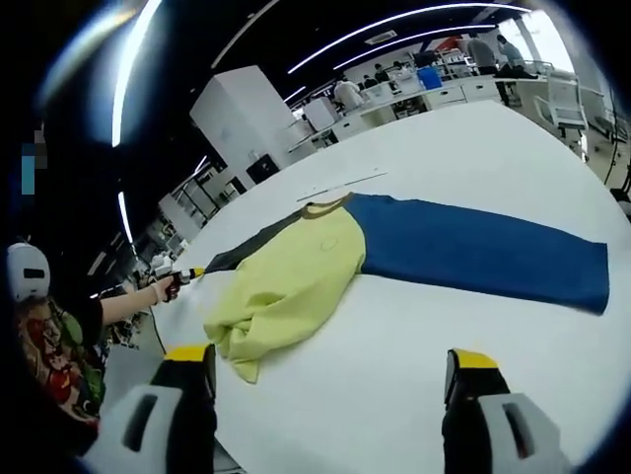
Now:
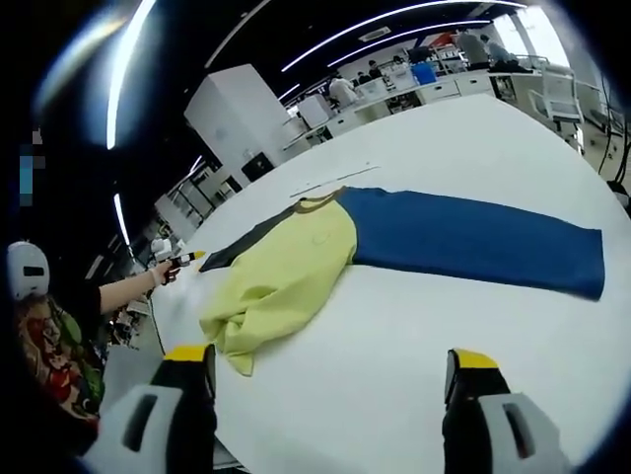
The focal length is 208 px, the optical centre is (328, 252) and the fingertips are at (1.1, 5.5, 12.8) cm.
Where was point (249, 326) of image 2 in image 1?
[255, 333]
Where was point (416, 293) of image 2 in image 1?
[424, 305]
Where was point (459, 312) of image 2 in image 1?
[465, 324]
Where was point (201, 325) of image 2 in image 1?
[205, 330]
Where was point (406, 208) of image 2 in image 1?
[414, 217]
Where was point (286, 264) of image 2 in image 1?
[293, 270]
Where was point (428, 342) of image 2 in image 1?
[430, 350]
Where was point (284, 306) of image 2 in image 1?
[291, 314]
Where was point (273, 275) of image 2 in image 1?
[280, 280]
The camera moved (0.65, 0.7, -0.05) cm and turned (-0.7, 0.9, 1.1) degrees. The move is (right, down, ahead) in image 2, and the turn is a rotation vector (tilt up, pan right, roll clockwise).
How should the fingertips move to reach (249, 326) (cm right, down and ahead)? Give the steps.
Same point in image 1: (255, 333)
Lens distortion: small
With the camera's turn undone = (255, 333) rotated by (0.7, -0.9, -1.1) degrees = (253, 332)
Parallax in y = 332 − 326 = 6 px, too small to triangulate
Depth by eye ≈ 23.5 cm
Right of the camera ≈ -9.9 cm
Down from the camera ≈ 9.1 cm
Offset = (right, down, depth) − fingertips = (-9.9, 9.1, 23.5) − (1.1, 5.5, 12.8) = (-11.0, 3.6, 10.7) cm
Between the fingers? no
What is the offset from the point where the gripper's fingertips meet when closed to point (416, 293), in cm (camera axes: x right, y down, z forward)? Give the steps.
Same point in image 1: (424, 305)
Lens distortion: small
With the camera's turn undone = (424, 305) rotated by (0.7, -0.9, -1.1) degrees = (421, 300)
Parallax in y = 300 − 293 = 7 px, too small to triangulate
Depth by eye ≈ 18.1 cm
Right of the camera ≈ 8.3 cm
Down from the camera ≈ 3.9 cm
Offset = (right, down, depth) − fingertips = (8.3, 3.9, 18.1) − (1.1, 5.5, 12.8) = (7.2, -1.6, 5.3) cm
Between the fingers? no
